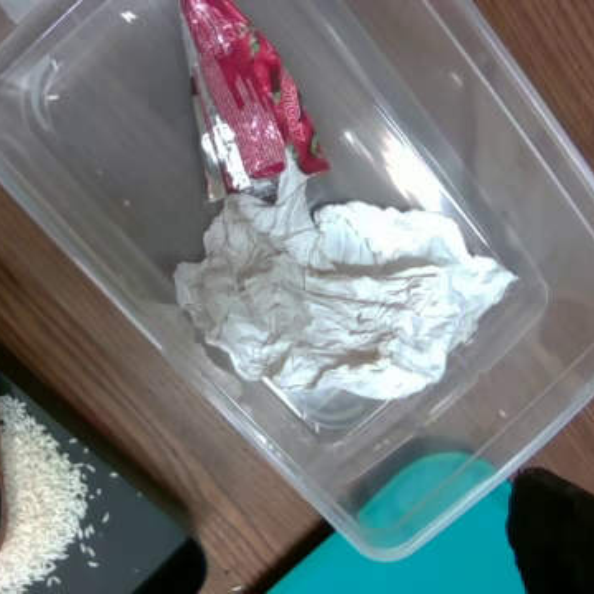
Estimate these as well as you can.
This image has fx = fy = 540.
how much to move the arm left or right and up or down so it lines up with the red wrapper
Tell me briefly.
Shift it 0.3 centimetres left and 3.6 centimetres up.
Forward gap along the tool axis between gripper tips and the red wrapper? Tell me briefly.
21.3 centimetres along the approach axis.
